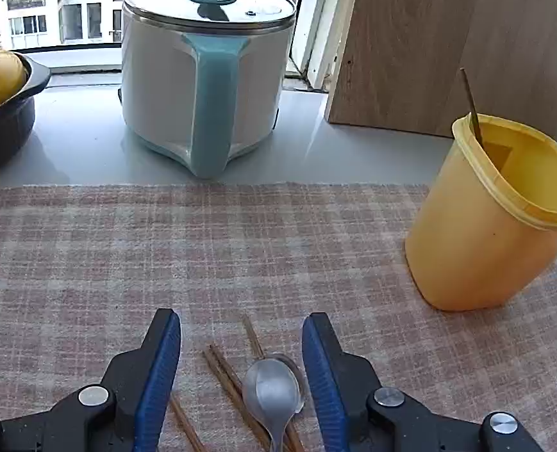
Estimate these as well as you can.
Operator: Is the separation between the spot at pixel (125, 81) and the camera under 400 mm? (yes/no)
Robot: yes
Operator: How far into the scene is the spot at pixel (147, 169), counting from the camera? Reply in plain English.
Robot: The spot at pixel (147, 169) appears at a camera distance of 366 mm.
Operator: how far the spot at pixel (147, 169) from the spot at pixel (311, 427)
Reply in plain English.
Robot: A straight line from the spot at pixel (147, 169) to the spot at pixel (311, 427) would be 273 mm long.
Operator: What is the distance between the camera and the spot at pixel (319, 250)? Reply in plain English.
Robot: The picture puts the spot at pixel (319, 250) at a depth of 339 mm.
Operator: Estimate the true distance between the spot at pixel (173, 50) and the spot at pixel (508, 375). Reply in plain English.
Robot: The actual distance between the spot at pixel (173, 50) and the spot at pixel (508, 375) is close to 397 mm.
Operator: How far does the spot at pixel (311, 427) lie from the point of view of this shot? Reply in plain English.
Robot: In camera coordinates, the spot at pixel (311, 427) has a depth of 238 mm.
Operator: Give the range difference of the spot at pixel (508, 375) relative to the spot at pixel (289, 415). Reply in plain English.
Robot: The range offset of the spot at pixel (508, 375) beyond the spot at pixel (289, 415) is 65 mm.
